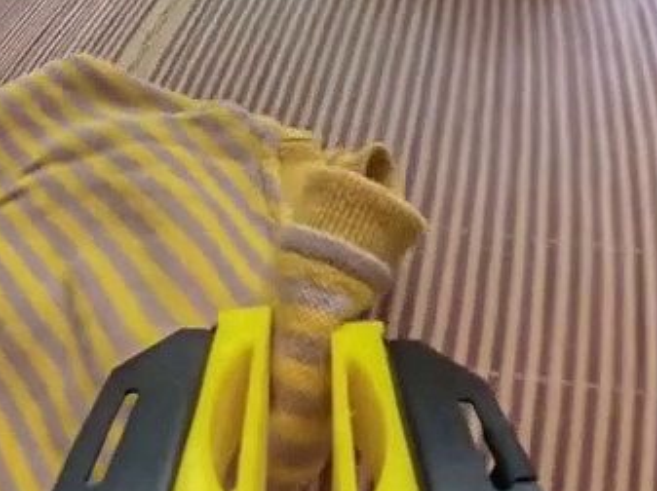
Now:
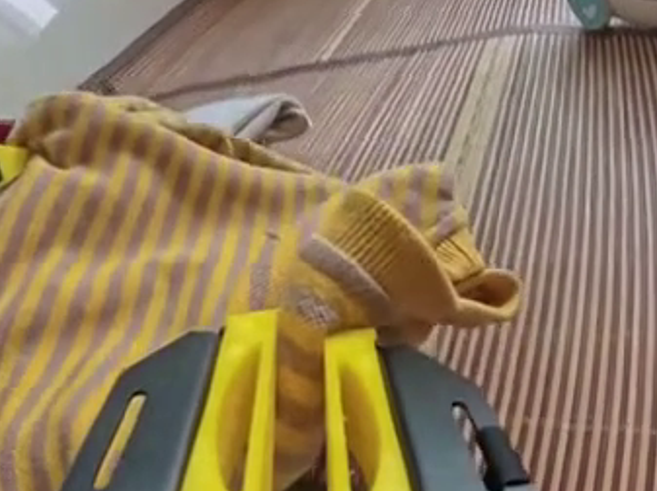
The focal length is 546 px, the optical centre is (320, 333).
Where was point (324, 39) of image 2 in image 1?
out of view
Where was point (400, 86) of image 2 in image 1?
out of view
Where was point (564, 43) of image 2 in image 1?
out of view
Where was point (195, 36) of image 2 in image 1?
out of view
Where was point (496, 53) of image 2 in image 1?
out of view
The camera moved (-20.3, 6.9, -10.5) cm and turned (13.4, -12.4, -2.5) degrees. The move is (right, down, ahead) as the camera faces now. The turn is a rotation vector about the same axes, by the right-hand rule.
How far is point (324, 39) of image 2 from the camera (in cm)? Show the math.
In image 1: out of view, so can't triangulate
Depth by eye ≈ 96.7 cm
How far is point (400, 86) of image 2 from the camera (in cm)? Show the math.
In image 1: out of view, so can't triangulate
Depth by eye ≈ 72.9 cm
